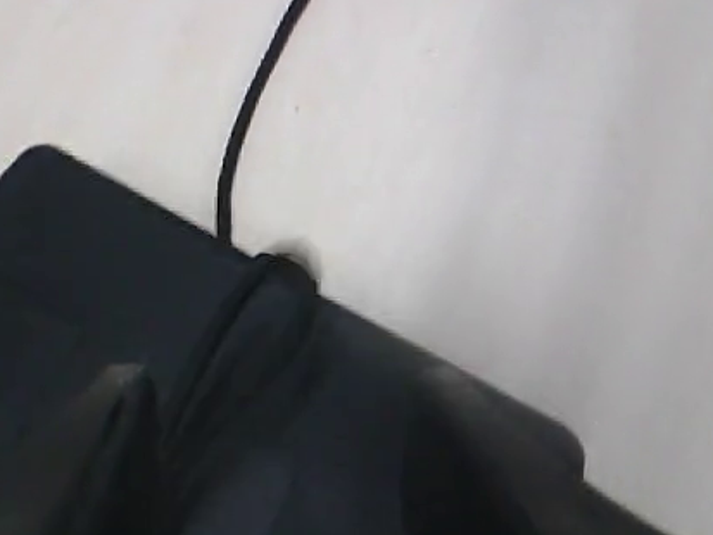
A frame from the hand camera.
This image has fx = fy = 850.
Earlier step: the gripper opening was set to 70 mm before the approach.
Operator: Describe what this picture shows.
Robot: A blurry close-up shows a dark, flat object with rounded corners on a pale surface, with a thin black cord extending from its edge and dark gripper fingers in the foreground.
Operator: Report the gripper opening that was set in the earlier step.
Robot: 70 mm
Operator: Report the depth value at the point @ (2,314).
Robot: 34.8 cm
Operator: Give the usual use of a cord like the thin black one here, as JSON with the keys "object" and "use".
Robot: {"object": "thin black cord", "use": "tying or connecting things"}
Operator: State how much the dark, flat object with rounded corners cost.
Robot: I can't tell its price from the photo.
